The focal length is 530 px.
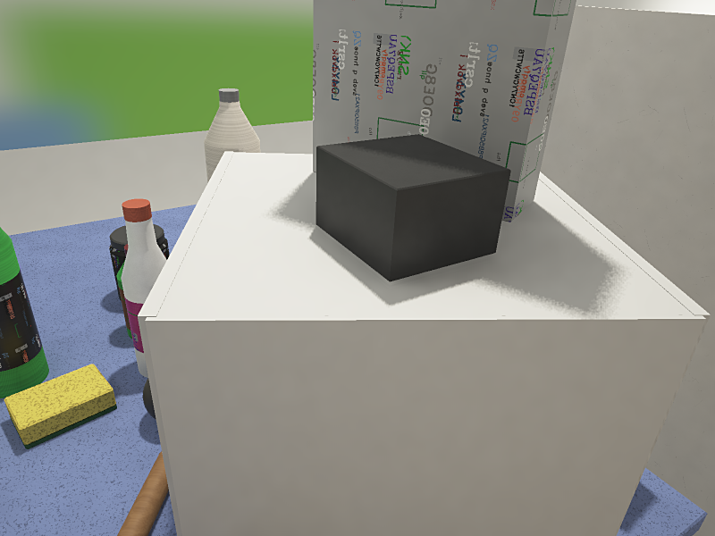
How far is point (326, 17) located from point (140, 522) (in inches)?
18.55

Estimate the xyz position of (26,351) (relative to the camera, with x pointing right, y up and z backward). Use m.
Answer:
(-0.400, -0.101, -0.641)

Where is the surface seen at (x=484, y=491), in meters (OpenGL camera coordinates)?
(0.086, -0.152, -0.360)

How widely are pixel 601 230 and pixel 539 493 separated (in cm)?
20.0

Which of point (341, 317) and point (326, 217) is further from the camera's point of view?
point (326, 217)

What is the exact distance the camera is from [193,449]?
32.2cm

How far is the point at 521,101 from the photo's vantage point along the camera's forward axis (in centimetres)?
37.7

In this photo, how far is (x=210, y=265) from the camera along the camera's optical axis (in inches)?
13.10

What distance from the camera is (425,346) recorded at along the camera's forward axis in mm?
298

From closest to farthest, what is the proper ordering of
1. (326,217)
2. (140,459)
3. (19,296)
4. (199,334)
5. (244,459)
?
(199,334), (244,459), (326,217), (140,459), (19,296)

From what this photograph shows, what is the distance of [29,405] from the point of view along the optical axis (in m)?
0.593

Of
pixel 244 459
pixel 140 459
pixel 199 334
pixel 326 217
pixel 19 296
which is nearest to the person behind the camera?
pixel 199 334

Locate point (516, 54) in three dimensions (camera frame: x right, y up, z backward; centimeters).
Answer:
(11.0, 14.8, -36.7)

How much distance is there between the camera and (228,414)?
1.020 feet

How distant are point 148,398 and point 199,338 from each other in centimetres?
35.3

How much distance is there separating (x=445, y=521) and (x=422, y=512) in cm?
2.0

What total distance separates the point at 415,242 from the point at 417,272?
0.022 metres

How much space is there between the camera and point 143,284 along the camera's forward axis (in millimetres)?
624

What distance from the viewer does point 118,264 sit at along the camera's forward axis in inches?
31.37

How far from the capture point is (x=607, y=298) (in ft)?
1.043

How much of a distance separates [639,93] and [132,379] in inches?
33.44

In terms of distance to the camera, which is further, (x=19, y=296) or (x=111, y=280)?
(x=111, y=280)

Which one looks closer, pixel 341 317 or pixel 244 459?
pixel 341 317
